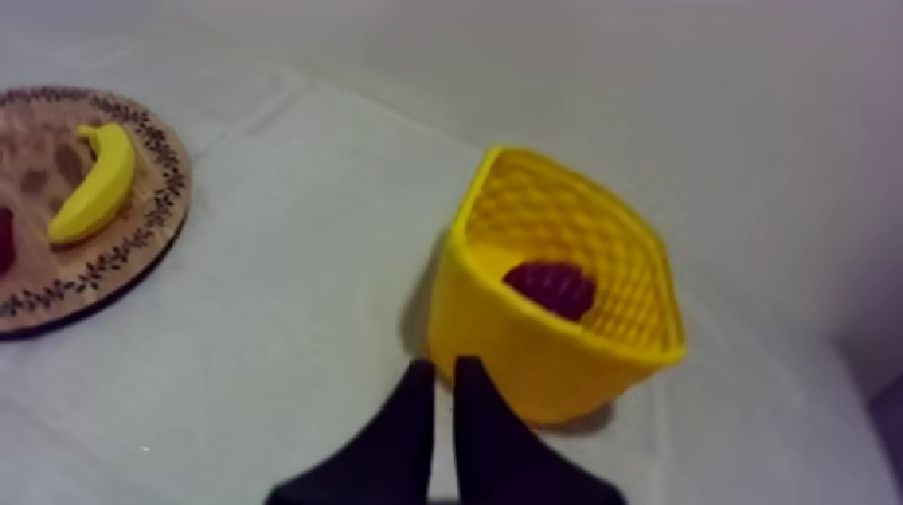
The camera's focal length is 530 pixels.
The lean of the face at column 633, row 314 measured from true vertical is 13°.
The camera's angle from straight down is 54°.
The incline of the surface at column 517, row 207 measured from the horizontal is 85°.
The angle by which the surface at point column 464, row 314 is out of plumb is 11°.
